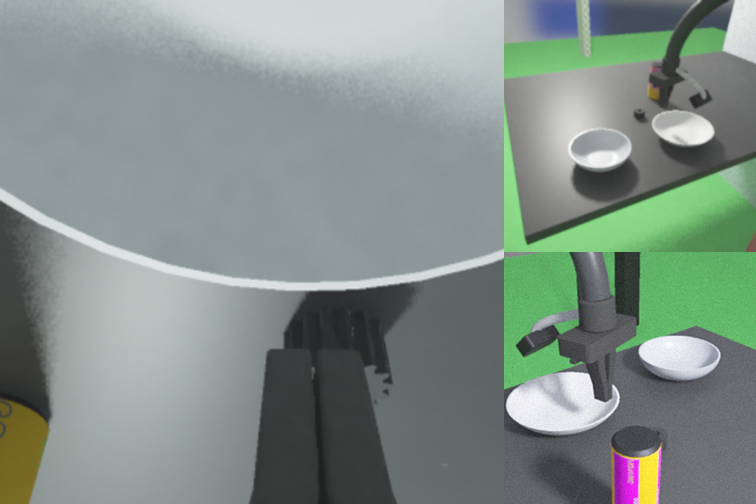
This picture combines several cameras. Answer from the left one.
Lateral offset direction of the gear relative to the TCP: left or right? Format: JSON
Answer: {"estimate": "right"}
the bowl less than 2 inches from the end effector fingertips
Format: JSON
Answer: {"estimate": false}
Along the gripper's pointing direction, would the gear lie beyond a 3 inches advance? Format: JSON
Answer: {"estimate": false}
